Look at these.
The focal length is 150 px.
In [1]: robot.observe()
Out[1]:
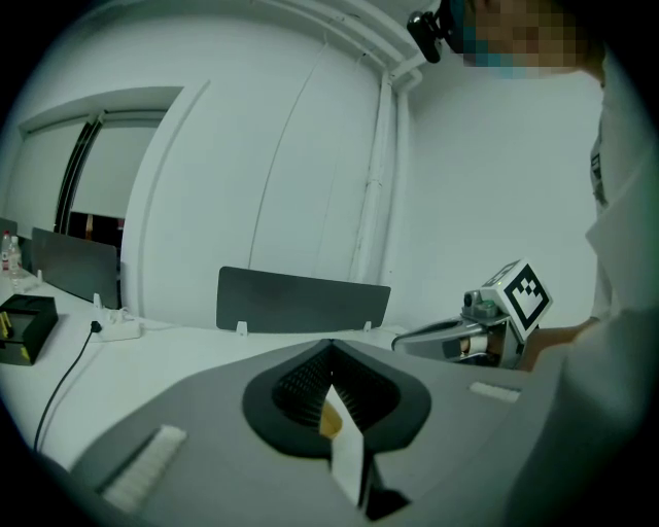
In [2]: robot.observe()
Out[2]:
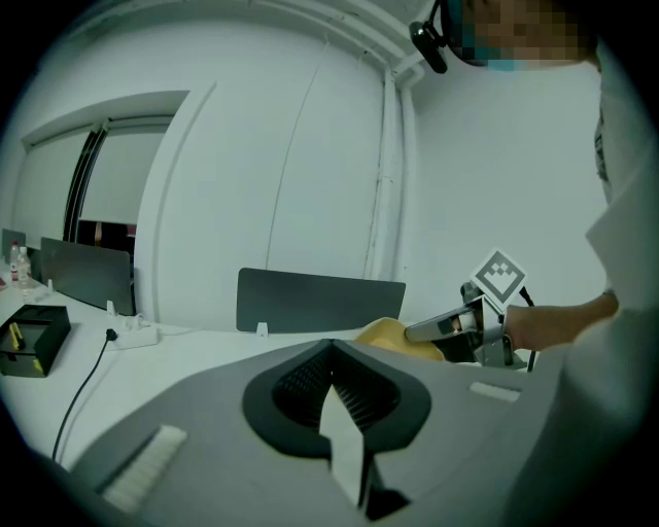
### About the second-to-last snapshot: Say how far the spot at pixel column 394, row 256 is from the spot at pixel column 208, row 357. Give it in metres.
0.961

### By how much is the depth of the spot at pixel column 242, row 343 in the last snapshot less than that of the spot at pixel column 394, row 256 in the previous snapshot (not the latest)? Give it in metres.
0.419

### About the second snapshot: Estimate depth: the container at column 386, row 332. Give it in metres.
0.246

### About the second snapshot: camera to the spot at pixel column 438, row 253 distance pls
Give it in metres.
0.820

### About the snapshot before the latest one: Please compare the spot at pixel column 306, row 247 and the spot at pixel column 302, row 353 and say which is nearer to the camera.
spot at pixel column 302, row 353

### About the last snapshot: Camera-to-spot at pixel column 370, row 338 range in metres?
0.242

